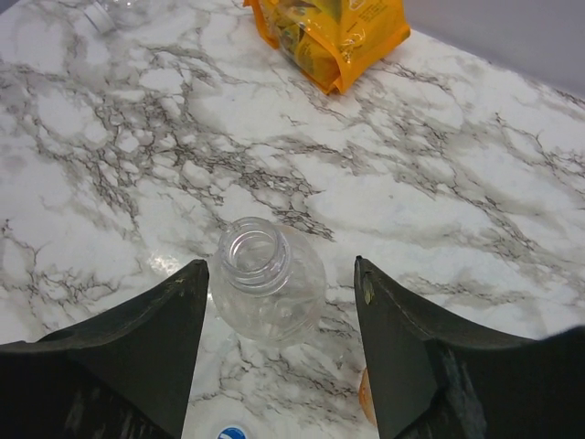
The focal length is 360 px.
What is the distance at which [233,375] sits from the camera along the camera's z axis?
1.033 feet

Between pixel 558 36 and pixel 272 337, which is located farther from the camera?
pixel 558 36

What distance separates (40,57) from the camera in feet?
1.501

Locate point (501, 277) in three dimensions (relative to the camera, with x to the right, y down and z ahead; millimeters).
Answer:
(204, 56, 352)

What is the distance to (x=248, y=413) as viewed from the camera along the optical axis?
303 millimetres

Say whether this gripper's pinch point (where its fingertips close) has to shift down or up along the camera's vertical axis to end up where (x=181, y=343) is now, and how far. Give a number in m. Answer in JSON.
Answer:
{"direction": "down", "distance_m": 0.019}

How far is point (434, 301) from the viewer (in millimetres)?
343

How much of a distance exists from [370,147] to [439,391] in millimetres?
370

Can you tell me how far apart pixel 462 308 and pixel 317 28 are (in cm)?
33.1

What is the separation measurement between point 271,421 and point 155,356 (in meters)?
0.249

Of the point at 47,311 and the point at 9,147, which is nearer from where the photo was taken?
the point at 47,311

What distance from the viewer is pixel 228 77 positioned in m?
0.448

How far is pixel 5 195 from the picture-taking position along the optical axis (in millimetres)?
380

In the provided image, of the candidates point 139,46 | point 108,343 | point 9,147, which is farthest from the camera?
point 139,46

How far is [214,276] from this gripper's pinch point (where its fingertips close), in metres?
0.210

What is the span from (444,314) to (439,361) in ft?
0.091

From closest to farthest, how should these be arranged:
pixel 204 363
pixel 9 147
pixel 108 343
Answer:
pixel 108 343 → pixel 204 363 → pixel 9 147

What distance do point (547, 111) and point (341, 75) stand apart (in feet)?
0.856

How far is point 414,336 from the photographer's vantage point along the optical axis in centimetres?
7.6

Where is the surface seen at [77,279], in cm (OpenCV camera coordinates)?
(-21.2, 5.6, 34.6)

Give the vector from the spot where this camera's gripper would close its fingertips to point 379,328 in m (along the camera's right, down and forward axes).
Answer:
(0.031, 0.012, -0.042)

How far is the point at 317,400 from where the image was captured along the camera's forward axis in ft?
1.011

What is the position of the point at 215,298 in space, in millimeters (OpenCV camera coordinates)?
(-75, 72, 337)

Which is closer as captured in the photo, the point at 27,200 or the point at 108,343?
the point at 108,343

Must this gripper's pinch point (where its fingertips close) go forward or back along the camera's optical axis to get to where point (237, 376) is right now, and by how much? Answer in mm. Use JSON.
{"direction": "forward", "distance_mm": 166}

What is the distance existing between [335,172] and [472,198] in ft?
0.492

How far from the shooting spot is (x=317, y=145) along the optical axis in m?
0.410
